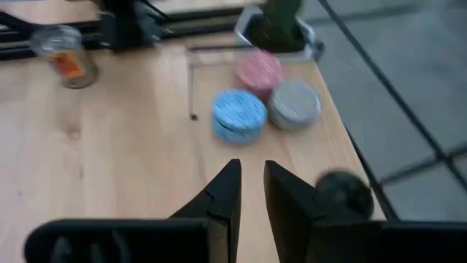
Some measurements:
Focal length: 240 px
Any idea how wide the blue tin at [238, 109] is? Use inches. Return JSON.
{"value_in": 2.4}
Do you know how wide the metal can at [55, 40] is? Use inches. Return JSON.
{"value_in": 2.5}
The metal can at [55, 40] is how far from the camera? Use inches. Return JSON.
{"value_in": 15.9}
